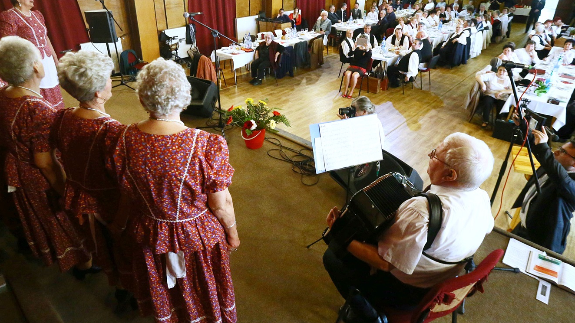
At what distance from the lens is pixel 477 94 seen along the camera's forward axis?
594cm

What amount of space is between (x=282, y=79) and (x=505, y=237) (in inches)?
238

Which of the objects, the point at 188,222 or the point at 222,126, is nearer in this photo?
the point at 188,222

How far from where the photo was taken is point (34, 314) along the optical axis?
6.28 ft

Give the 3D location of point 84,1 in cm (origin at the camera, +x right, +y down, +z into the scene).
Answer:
(-407, -323, 664)

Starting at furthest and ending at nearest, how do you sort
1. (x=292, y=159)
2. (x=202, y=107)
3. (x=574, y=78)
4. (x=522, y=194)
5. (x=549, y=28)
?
(x=549, y=28)
(x=574, y=78)
(x=202, y=107)
(x=292, y=159)
(x=522, y=194)

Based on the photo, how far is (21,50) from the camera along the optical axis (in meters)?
1.71

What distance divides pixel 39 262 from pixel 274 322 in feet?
5.72

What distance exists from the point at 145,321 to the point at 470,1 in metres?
18.5

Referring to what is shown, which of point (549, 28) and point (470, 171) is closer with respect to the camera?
point (470, 171)

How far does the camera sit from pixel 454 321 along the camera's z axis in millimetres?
2020

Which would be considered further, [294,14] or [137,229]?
[294,14]

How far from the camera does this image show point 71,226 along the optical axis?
2.16 m

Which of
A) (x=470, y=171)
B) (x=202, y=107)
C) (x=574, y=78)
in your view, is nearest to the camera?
(x=470, y=171)

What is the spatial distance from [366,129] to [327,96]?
4642mm

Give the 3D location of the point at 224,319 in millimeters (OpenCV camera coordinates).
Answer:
(-362, 897, 1956)

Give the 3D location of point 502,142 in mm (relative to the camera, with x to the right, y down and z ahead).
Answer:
(3338, -296, 5518)

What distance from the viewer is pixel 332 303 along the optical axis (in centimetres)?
233

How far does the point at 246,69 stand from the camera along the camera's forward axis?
8.61 metres

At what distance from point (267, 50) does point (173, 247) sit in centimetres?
661

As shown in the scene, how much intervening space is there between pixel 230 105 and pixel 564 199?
16.4 feet

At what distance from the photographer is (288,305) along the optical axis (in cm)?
229

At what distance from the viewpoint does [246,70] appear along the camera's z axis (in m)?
8.58
